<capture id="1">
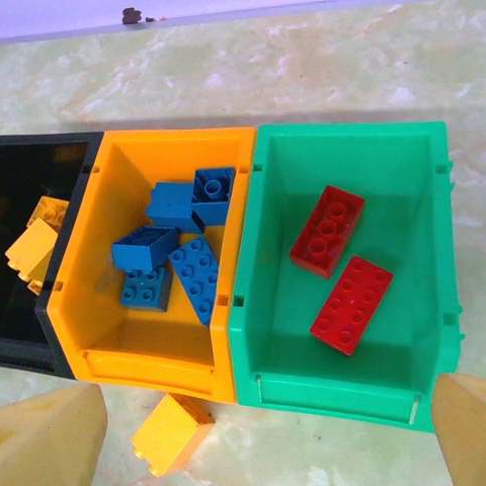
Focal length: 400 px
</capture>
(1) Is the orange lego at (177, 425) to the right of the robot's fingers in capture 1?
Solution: No.
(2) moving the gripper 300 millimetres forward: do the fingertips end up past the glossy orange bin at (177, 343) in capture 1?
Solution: Yes.
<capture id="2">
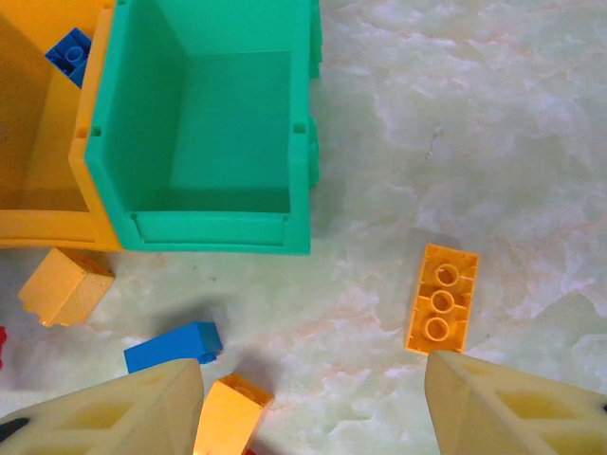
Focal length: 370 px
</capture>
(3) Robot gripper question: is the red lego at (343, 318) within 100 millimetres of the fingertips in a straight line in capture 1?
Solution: No.
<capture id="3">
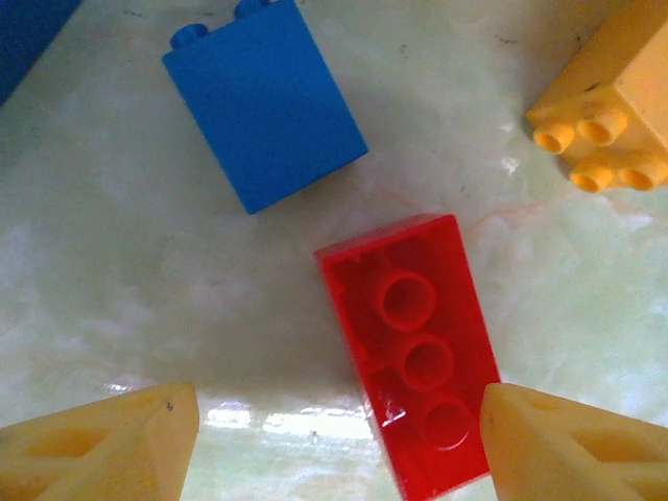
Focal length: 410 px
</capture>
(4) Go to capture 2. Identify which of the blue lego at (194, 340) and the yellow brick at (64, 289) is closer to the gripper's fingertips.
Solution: The blue lego.
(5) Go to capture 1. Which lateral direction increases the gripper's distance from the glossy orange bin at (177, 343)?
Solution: Right.
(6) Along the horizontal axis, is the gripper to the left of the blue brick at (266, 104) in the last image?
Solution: No.
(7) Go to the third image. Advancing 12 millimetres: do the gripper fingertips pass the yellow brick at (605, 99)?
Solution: No.
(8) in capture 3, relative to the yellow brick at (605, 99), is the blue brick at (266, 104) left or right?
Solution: Left.
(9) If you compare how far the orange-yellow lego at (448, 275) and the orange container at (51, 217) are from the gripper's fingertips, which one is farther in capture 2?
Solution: The orange container.
